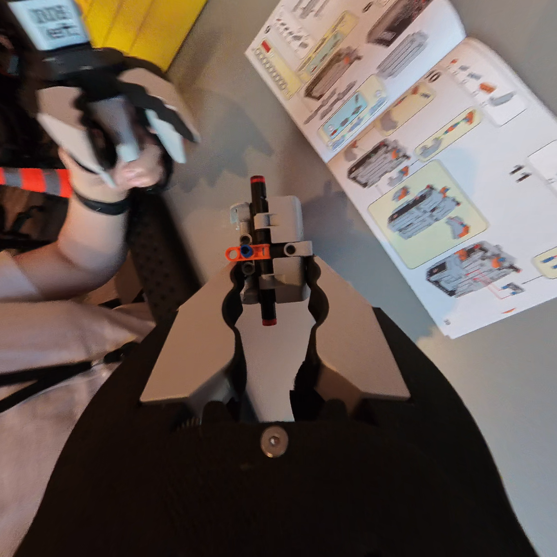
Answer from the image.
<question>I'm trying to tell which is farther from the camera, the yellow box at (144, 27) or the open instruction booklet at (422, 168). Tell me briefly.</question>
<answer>The yellow box, I'd say.</answer>
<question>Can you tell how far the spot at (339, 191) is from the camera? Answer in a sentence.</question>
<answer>I'd say 0.222 m.</answer>
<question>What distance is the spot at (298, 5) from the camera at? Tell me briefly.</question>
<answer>Looks like 0.236 m.</answer>
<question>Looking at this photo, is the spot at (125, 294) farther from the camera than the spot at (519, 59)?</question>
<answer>yes</answer>
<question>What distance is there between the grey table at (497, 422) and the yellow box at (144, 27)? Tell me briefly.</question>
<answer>Close to 0.539 m.</answer>
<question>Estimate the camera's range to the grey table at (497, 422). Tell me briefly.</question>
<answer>Approximately 0.170 m.</answer>
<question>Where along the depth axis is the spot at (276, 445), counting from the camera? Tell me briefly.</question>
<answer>0.053 m.</answer>
